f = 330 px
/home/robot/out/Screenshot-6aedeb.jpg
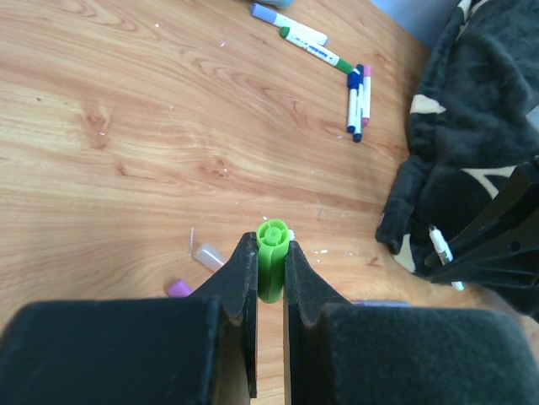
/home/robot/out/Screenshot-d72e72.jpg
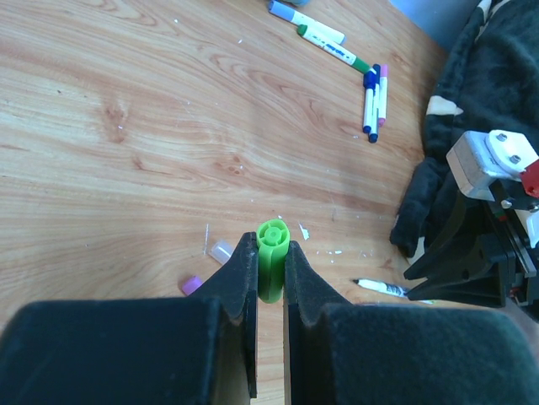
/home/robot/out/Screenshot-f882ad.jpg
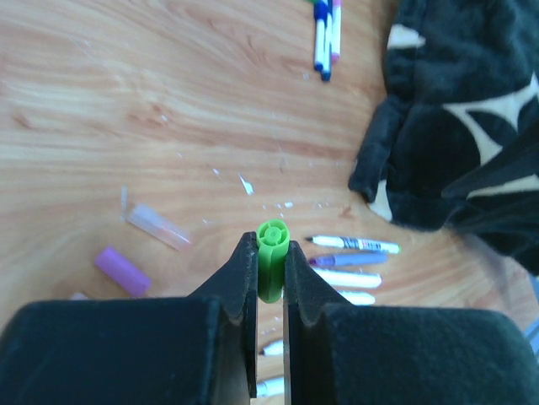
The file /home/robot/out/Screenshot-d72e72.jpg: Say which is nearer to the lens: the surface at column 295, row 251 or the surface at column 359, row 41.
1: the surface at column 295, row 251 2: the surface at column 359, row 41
1
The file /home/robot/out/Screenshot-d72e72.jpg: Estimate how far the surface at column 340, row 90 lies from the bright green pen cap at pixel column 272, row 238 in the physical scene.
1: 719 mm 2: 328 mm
2
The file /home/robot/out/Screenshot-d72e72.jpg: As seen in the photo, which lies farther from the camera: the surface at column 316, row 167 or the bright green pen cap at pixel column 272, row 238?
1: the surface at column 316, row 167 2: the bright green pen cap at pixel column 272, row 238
1
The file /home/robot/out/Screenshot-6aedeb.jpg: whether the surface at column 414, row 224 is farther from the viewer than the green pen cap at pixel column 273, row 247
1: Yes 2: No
1
